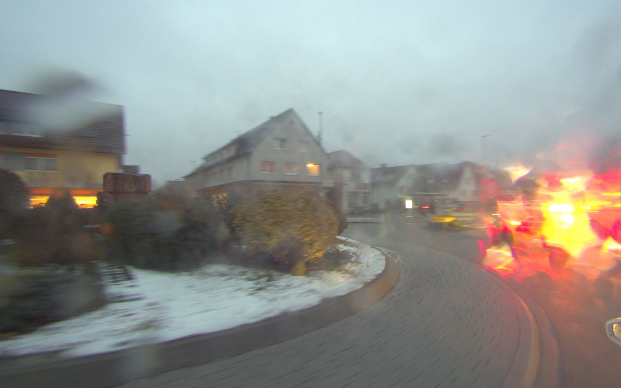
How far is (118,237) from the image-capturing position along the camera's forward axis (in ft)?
18.1

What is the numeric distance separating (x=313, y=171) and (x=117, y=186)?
109ft

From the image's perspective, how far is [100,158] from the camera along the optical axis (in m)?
29.3

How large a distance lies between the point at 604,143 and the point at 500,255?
2803 cm

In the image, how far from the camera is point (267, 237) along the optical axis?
5783 millimetres

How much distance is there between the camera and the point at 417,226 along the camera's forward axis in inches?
766

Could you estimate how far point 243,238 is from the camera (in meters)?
6.03

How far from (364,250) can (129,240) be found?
17.2ft

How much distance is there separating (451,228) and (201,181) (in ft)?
144

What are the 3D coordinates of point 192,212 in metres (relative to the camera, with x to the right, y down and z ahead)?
(-2.34, 0.30, 6.18)

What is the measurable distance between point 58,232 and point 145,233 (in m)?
1.40

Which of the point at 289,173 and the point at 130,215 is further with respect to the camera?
the point at 289,173

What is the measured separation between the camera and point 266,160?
3742cm

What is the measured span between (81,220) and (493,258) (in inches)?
384

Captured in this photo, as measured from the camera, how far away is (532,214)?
9300 mm

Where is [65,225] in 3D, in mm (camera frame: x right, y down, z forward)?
(-4281, 488, 5505)

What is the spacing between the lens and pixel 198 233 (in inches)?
231

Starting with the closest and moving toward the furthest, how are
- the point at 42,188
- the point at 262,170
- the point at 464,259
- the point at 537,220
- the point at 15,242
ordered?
1. the point at 15,242
2. the point at 42,188
3. the point at 464,259
4. the point at 537,220
5. the point at 262,170

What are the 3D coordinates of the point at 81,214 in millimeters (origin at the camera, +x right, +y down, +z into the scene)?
(-4294, 323, 5904)

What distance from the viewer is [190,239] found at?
5710mm

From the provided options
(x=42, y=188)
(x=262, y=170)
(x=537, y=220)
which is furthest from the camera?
(x=262, y=170)

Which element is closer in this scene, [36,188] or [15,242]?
[15,242]

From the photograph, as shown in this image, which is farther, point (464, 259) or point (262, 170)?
point (262, 170)
